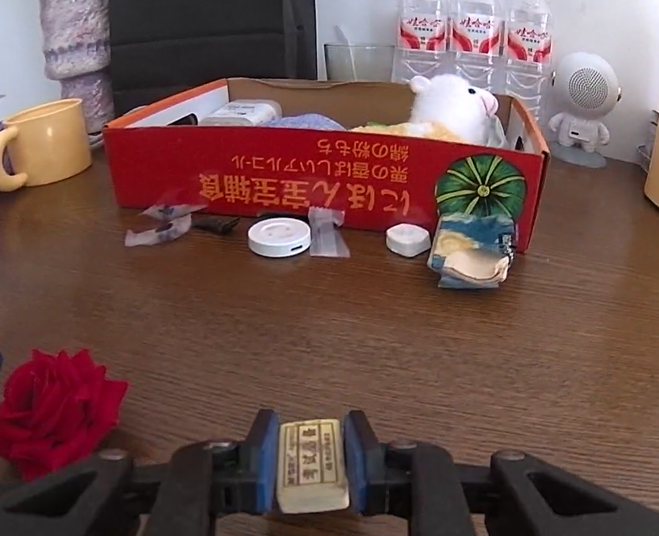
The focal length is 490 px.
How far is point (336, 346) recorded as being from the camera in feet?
0.767

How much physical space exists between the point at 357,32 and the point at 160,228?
0.415 m

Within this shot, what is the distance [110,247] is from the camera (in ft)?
1.070

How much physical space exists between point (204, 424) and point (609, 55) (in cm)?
61.9

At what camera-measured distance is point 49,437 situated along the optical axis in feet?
0.490

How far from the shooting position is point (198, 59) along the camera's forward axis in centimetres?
55.0

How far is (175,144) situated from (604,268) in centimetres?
31.9

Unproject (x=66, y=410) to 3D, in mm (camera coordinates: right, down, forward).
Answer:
(-95, 50, 154)

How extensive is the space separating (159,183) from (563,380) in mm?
312

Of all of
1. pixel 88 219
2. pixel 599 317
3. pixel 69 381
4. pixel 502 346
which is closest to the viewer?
pixel 69 381

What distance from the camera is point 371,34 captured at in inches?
23.20

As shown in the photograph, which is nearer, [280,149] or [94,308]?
[94,308]

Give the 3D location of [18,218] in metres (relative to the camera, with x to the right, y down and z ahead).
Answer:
(-0.284, -0.051, 0.386)

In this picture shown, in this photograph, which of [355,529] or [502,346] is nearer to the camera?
[355,529]

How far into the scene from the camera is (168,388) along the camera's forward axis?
0.207m

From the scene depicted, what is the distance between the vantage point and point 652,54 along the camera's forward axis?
1.599 feet

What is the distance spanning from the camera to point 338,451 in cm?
11.9

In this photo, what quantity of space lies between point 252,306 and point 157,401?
80 mm

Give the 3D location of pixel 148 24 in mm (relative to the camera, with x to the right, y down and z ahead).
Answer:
(-226, -316, 541)

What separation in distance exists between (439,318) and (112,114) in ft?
2.005

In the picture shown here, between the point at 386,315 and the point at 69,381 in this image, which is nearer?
the point at 69,381

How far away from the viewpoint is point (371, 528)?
14.9 cm

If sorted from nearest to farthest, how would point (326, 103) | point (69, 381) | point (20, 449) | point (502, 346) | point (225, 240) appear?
point (20, 449) < point (69, 381) < point (502, 346) < point (225, 240) < point (326, 103)
